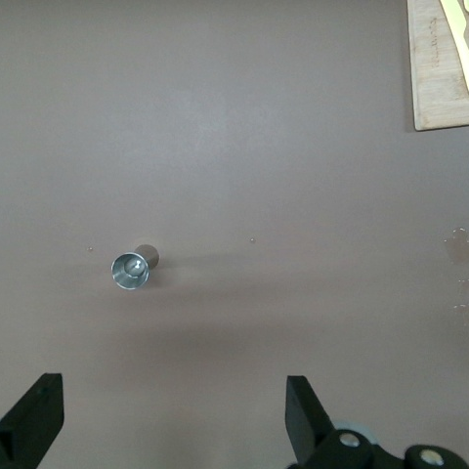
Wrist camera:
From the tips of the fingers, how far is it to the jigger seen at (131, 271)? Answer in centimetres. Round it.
35
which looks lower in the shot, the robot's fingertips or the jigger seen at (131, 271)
the robot's fingertips
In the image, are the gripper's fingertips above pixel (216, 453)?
yes
